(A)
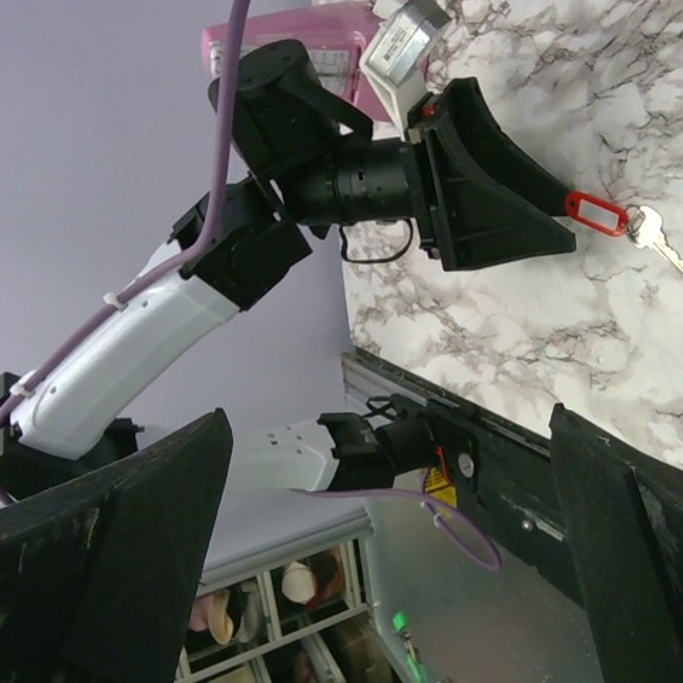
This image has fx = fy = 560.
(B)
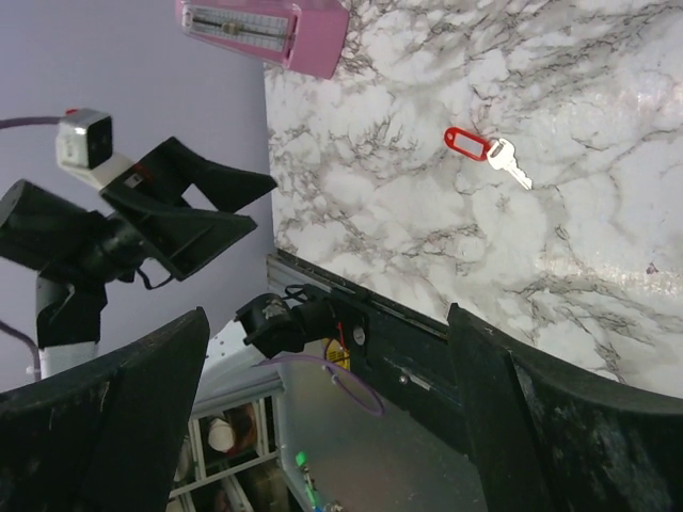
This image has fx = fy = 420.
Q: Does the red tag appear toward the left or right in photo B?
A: right
